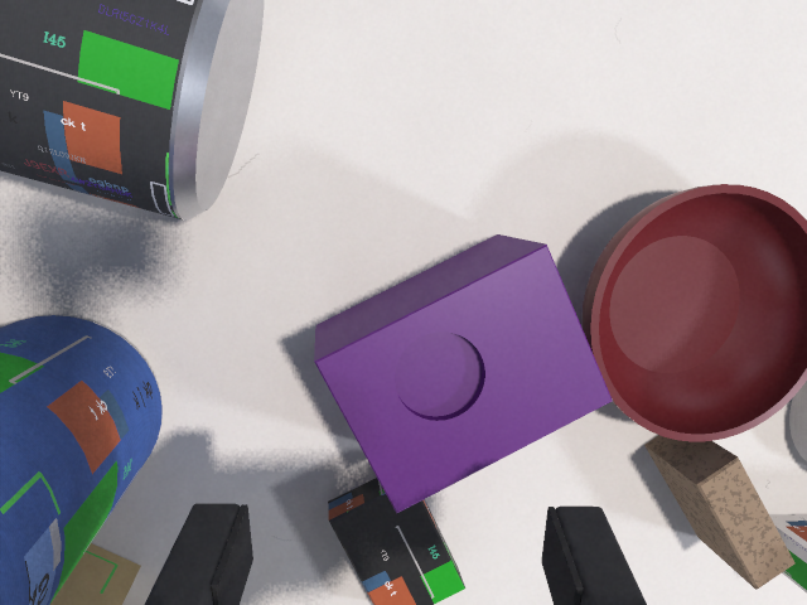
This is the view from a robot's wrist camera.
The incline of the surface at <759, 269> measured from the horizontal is 38°.
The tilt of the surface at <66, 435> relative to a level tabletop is 90°.
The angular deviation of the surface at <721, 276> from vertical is 90°.
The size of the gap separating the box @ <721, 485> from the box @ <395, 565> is 8.9cm.
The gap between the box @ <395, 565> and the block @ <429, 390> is 1.0cm.
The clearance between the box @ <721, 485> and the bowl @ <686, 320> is 0.4cm.
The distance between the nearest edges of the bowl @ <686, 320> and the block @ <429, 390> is 0.6cm.
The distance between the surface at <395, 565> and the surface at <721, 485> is 12.0cm.
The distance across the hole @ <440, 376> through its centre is 2.7cm.
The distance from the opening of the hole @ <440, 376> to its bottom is 0.3cm.
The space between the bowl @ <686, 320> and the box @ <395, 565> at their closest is 7.5cm.
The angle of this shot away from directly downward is 13°.
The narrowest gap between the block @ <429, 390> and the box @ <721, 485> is 5.5cm.
